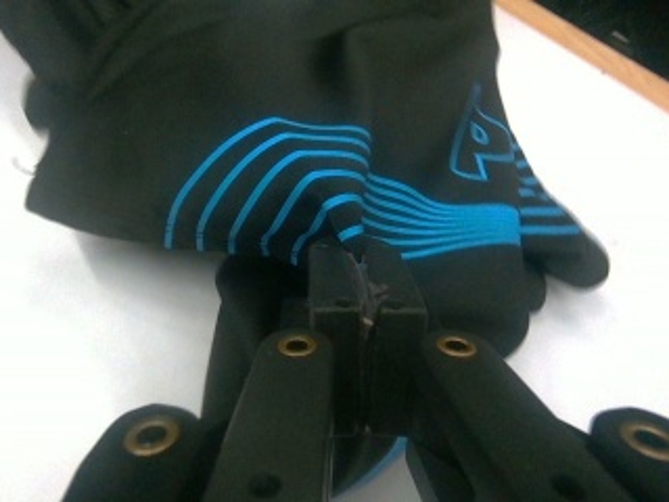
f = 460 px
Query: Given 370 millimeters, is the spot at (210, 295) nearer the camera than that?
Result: Yes
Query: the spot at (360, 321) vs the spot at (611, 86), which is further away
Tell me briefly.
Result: The spot at (611, 86) is deeper.
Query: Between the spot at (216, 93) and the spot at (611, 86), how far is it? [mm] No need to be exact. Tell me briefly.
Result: They're about 302 millimeters apart.
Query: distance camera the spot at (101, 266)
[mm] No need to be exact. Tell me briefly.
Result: About 169 millimeters from the camera.
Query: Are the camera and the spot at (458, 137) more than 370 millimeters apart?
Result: No
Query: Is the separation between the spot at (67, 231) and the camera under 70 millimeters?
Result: No
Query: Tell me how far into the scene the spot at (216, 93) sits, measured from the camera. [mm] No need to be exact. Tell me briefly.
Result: About 154 millimeters.
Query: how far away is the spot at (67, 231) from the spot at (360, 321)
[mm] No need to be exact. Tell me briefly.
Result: 149 millimeters
